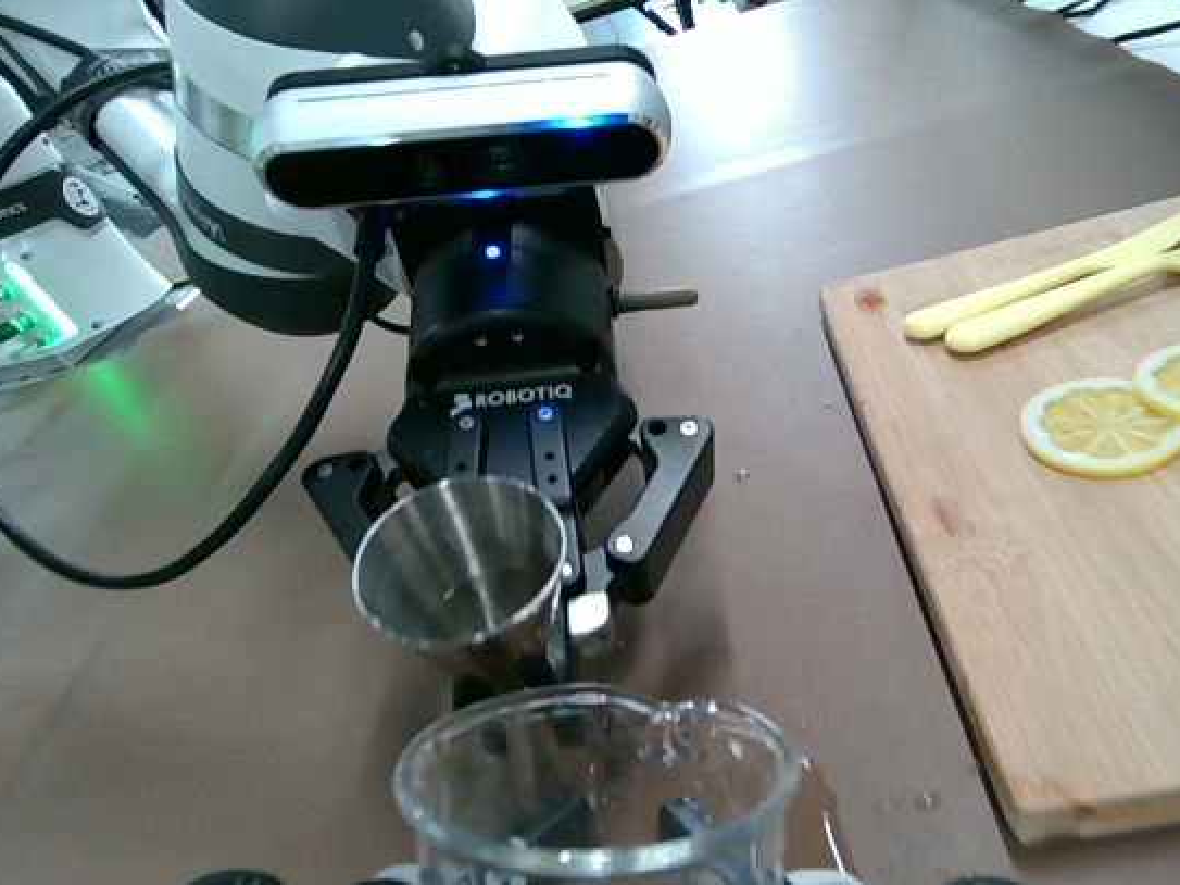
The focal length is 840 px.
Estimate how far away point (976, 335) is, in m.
0.374
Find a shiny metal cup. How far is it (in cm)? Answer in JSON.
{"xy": [459, 564], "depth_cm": 23.3}
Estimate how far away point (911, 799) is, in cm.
24.1
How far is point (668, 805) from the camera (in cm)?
15.2
